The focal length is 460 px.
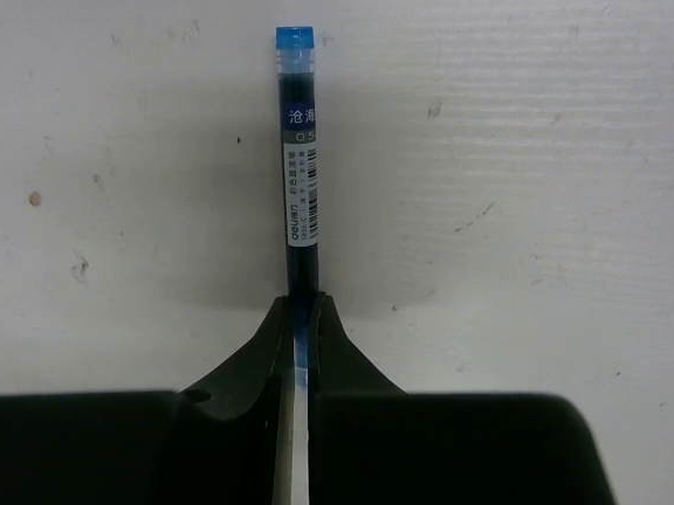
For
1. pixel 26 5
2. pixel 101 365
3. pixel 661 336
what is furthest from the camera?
pixel 101 365

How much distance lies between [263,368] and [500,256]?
0.086 meters

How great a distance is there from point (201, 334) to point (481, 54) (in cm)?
12.6

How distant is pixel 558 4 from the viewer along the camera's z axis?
0.366 feet

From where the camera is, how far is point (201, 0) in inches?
4.58

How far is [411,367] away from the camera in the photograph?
0.164m

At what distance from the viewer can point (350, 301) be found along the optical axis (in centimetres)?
15.3

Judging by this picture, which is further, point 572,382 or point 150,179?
point 572,382

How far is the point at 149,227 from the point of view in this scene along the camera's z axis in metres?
0.147

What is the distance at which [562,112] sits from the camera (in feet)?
0.402

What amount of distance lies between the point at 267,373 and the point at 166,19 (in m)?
0.096

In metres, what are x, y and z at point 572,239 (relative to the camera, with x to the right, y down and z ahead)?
(0.070, -0.004, 0.138)

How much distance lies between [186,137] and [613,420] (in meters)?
0.174

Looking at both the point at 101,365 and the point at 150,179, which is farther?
the point at 101,365

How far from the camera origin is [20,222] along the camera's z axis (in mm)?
150

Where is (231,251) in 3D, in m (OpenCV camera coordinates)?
(-0.034, 0.000, 0.149)

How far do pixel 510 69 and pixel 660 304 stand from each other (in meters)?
0.089

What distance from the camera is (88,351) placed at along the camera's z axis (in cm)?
17.2

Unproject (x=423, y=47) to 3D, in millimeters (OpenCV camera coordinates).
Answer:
(22, -53, 118)

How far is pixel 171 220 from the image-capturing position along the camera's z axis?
0.145 meters

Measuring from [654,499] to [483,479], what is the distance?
209 mm

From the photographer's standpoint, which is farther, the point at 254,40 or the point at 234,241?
the point at 234,241

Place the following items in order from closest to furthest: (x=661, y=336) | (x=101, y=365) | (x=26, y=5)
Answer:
(x=26, y=5)
(x=661, y=336)
(x=101, y=365)
